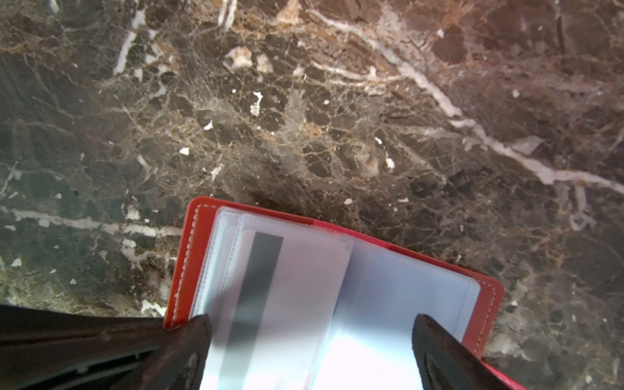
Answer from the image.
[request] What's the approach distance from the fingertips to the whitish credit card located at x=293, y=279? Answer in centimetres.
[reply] ~1.4 centimetres
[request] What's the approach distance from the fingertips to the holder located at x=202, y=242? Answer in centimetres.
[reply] ~1.3 centimetres
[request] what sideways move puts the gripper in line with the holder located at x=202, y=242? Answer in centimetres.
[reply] 4.6 centimetres left
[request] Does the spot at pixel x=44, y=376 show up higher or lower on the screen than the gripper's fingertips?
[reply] lower
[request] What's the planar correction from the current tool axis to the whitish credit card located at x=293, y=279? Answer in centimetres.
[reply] 0.8 centimetres left, then 1.0 centimetres up
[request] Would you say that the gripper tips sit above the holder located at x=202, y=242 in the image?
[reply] no
